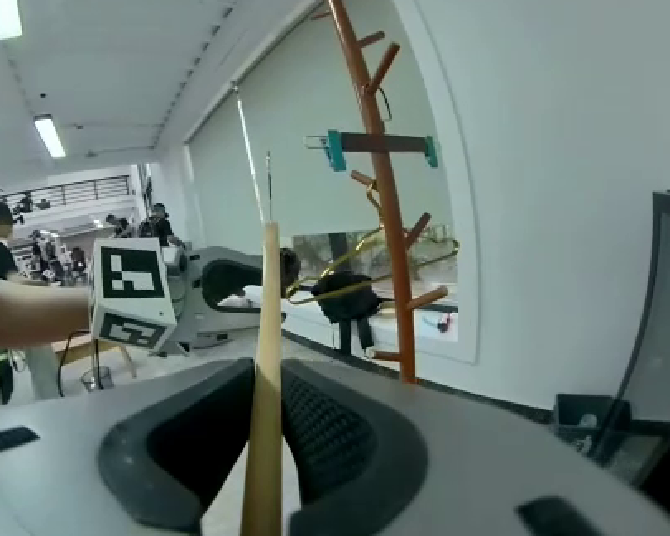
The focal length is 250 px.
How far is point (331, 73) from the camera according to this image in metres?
1.39

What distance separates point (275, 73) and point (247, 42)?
413mm

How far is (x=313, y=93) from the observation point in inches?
60.31

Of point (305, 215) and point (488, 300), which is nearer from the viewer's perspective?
point (488, 300)

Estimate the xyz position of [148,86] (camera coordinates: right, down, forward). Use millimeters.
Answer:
(-2031, -2093, 1859)

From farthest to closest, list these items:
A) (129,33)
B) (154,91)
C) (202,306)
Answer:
(154,91)
(129,33)
(202,306)

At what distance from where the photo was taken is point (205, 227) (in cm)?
343.8

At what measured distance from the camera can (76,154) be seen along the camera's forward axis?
7.664 ft

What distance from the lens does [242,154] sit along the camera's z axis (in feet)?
7.55

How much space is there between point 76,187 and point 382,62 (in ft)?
19.75

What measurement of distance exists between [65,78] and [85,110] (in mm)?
743

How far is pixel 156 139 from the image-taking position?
336.8 cm

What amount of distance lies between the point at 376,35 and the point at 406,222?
3.678 feet

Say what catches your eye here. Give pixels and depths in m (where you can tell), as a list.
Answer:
- upright coat stand (368, 103): 0.389 m
- hanger (265, 417)

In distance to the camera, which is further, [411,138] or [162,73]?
[162,73]

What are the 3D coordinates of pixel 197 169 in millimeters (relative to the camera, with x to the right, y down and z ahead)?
(-2024, -1491, 3171)

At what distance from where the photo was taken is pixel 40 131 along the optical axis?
3.708 feet

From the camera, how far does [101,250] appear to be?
0.14 m
